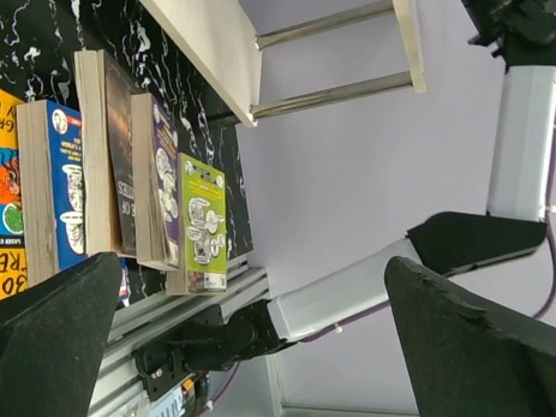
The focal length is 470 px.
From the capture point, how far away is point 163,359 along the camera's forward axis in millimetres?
585

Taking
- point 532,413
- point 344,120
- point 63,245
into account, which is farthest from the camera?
point 344,120

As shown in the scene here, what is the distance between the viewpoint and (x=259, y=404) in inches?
33.32

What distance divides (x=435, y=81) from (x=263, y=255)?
45.0cm

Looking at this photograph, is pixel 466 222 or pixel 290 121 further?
pixel 290 121

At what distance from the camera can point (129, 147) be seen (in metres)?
0.51

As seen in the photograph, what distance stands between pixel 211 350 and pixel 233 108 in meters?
0.38

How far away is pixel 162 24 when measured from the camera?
59.7cm

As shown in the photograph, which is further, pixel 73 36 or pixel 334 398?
pixel 334 398

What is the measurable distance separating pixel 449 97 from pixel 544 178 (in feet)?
1.07

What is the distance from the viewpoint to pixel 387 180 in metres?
0.84

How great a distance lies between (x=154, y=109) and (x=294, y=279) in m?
0.49

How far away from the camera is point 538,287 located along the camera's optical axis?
30.41 inches

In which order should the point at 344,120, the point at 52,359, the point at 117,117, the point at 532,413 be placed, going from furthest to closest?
the point at 344,120 → the point at 117,117 → the point at 52,359 → the point at 532,413

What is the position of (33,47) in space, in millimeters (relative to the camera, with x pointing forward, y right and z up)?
(462, -250, 164)

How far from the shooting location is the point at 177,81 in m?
0.71

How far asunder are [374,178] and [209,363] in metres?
0.44

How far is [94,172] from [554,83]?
491mm

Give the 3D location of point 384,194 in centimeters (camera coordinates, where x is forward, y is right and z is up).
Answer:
(84.2, 18.9, 2.6)

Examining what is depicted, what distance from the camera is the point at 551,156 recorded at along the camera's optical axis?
20.18 inches

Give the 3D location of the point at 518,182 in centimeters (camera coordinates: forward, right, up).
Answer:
(50.2, 25.3, 2.8)

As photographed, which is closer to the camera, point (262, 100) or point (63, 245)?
point (63, 245)

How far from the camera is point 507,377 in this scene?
80 mm
